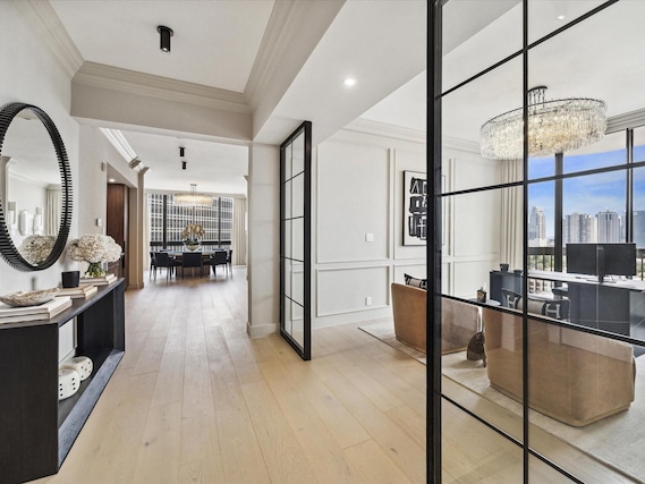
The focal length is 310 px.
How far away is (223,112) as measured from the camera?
3590 mm

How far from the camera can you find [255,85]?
10.4 ft

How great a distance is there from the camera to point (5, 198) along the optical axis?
2.02m

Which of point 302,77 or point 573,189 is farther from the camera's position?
point 302,77

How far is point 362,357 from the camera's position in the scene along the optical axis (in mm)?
3161

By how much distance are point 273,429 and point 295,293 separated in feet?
5.61

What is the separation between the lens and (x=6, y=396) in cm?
168

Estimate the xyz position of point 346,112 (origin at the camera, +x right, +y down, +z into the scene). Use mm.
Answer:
(225, -1171, 2809)

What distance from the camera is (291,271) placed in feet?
11.9

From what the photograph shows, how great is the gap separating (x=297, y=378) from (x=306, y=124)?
237 centimetres

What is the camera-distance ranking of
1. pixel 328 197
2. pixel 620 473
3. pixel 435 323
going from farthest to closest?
pixel 328 197 → pixel 435 323 → pixel 620 473

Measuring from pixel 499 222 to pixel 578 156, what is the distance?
1.03 ft

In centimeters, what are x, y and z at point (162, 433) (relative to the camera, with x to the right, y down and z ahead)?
(-100, 121, 201)

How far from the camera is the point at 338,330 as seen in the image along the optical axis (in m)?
4.06

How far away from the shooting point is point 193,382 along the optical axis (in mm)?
2679

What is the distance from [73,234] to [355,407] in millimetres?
3042

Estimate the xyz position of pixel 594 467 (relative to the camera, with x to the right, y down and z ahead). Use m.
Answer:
(0.74, 0.61, 0.80)

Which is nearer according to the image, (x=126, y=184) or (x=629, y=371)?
(x=629, y=371)

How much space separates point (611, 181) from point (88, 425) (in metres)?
2.95

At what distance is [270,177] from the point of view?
3.88 metres

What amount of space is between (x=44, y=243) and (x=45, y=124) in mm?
912

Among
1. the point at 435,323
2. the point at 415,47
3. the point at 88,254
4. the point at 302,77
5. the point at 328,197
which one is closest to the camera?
the point at 435,323

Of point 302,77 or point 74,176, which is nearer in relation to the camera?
point 302,77
